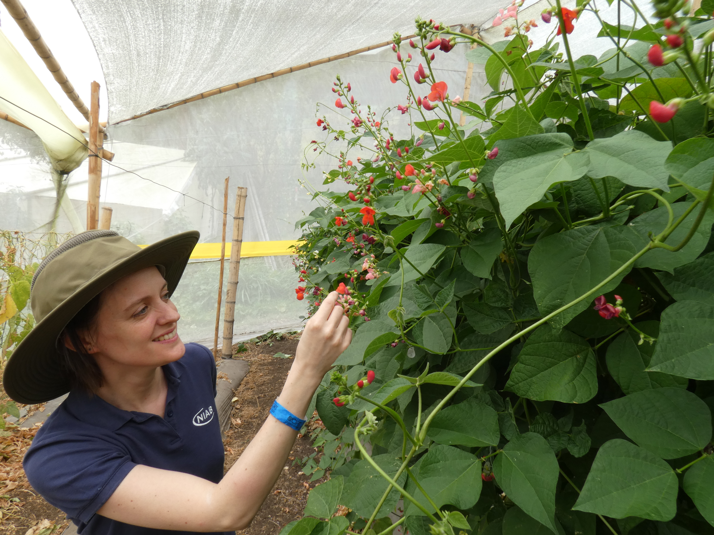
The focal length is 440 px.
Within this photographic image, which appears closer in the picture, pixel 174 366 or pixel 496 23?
pixel 496 23

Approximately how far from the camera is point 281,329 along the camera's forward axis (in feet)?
23.8

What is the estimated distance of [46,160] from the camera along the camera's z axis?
5.00 meters

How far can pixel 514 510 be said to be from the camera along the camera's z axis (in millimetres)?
530

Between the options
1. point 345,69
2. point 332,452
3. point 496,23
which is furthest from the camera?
point 345,69

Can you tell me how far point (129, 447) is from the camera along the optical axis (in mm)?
1218

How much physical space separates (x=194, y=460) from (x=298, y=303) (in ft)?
19.9

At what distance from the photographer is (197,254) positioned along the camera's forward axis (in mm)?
6359

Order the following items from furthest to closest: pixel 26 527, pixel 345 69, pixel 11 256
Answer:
1. pixel 345 69
2. pixel 11 256
3. pixel 26 527

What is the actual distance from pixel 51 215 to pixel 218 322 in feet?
7.93

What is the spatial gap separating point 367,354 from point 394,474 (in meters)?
0.18

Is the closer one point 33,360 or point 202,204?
point 33,360

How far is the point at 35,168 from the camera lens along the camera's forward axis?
5.02m

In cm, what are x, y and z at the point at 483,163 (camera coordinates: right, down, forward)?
(17, -14, 61)

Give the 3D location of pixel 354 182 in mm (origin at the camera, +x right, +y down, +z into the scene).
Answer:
(-9, -299, 1550)

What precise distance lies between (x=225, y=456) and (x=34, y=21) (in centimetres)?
416

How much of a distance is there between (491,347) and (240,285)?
6.61 m

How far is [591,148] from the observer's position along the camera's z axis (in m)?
0.44

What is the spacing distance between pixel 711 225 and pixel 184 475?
3.55 ft

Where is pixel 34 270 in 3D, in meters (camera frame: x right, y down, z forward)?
(-3.02, 0.03, 4.14)

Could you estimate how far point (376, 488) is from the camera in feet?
2.04

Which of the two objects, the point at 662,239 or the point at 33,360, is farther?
the point at 33,360

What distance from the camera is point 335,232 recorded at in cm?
191
